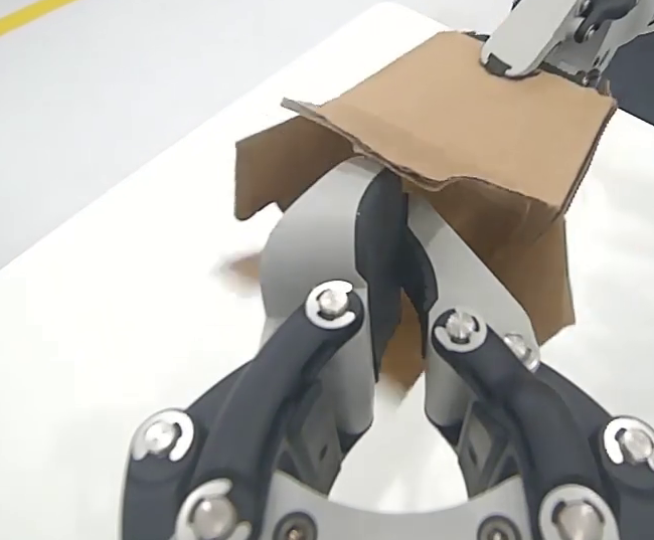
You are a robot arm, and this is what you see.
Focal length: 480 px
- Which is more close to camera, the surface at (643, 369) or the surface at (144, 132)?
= surface at (643, 369)
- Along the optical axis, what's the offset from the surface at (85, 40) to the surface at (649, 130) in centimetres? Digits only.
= -112.3
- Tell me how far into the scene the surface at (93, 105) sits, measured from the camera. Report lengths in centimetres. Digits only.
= 152.6
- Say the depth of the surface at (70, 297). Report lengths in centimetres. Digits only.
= 47.1
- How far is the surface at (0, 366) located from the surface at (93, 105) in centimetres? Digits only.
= 131.4
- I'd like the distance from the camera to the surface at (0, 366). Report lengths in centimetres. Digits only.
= 44.3
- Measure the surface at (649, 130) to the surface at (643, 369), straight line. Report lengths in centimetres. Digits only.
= 32.8
